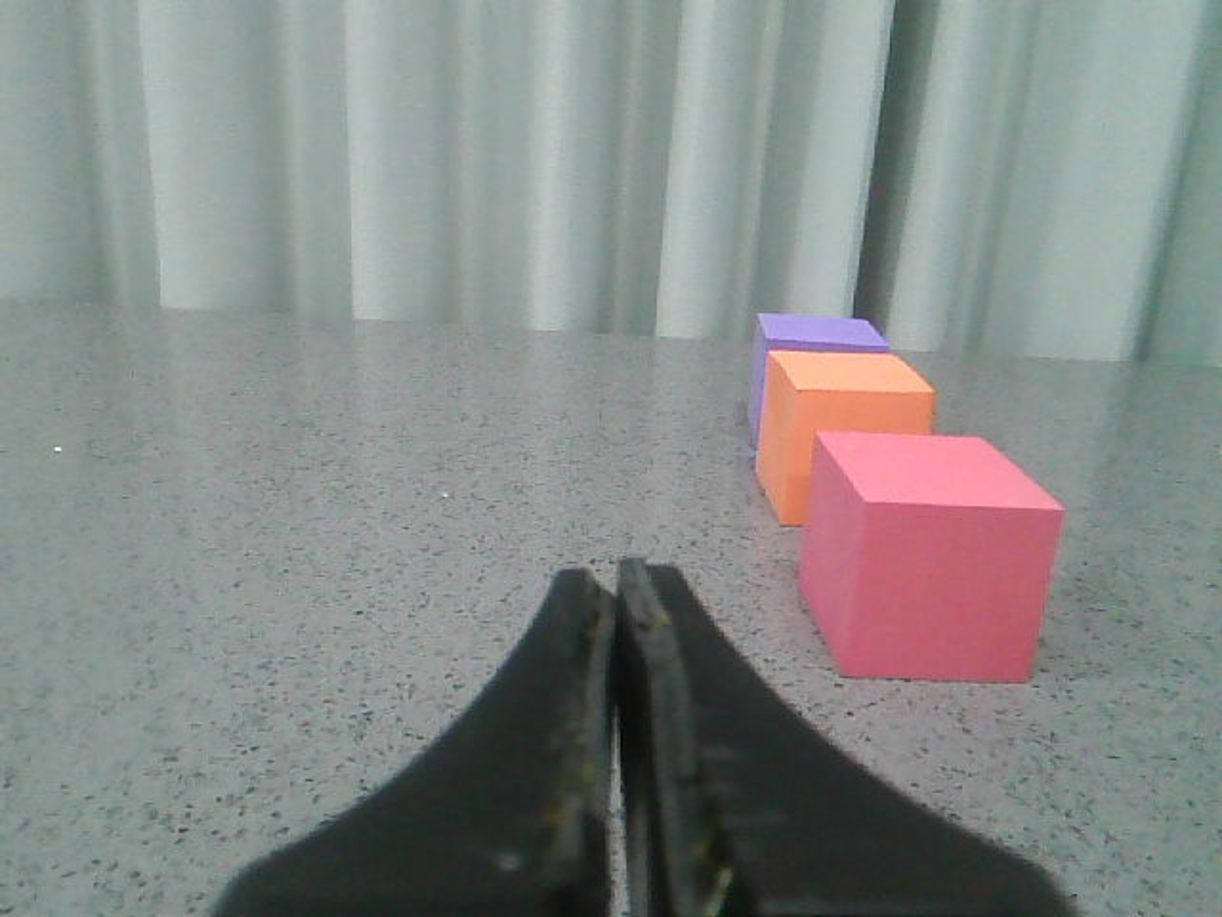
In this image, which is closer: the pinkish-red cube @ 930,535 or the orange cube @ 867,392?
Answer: The pinkish-red cube is closer.
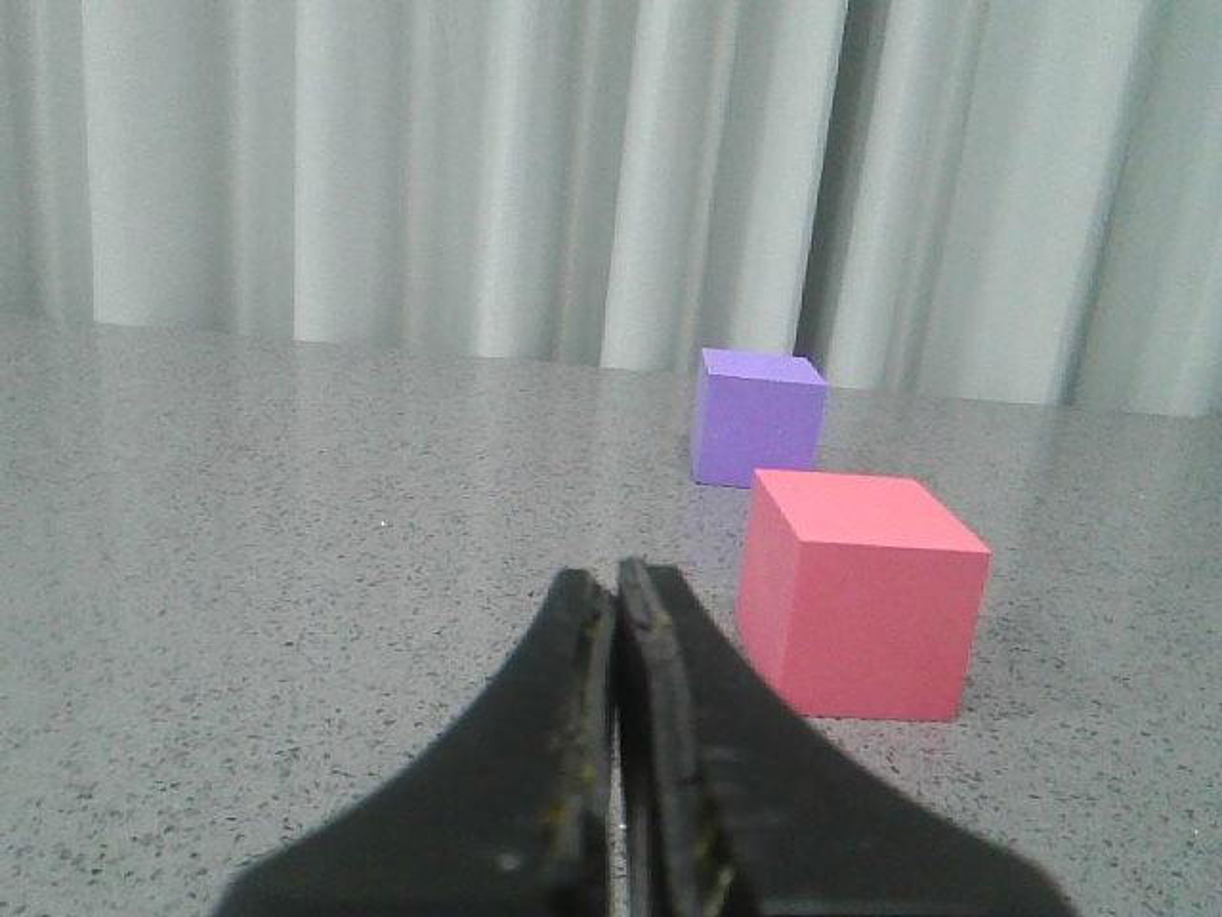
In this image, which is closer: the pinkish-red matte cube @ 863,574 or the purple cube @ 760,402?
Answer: The pinkish-red matte cube is closer.
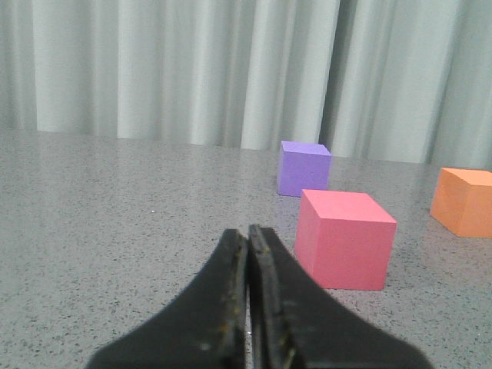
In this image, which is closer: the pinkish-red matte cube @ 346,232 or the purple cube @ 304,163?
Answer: The pinkish-red matte cube is closer.
